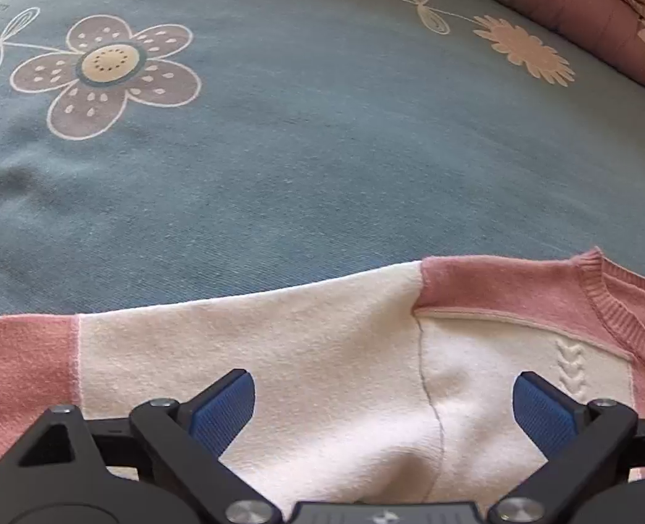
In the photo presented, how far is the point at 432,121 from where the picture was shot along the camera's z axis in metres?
0.36

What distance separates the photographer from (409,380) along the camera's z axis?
226 millimetres

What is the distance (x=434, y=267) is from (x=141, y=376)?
166 mm

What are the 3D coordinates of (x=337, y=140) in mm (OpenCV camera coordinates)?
(10, -86, 322)

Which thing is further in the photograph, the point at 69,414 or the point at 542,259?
the point at 542,259

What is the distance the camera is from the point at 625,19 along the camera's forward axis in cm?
52.6

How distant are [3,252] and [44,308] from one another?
0.05m

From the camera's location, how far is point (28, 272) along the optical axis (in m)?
0.22

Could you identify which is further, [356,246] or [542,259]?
[542,259]

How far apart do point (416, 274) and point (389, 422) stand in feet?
0.28

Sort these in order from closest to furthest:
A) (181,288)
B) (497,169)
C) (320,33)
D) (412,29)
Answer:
(181,288), (497,169), (320,33), (412,29)

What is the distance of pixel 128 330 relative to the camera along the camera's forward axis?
212 millimetres

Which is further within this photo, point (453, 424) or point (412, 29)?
point (412, 29)

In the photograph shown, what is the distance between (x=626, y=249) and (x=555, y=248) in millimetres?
87

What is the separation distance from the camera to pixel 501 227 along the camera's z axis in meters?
0.31

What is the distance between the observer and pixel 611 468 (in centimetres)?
6.7

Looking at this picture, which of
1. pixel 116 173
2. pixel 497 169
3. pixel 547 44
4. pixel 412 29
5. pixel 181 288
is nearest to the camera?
pixel 181 288

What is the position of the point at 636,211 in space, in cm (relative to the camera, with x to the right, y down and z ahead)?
(30.0, -5.1, 36.8)

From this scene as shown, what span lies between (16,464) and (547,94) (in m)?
0.54

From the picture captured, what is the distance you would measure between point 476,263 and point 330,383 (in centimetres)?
11.6

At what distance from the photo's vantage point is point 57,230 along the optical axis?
0.24 metres

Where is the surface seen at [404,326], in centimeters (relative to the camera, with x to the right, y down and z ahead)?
(4.4, 3.5, 24.3)

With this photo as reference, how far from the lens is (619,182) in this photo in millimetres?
387
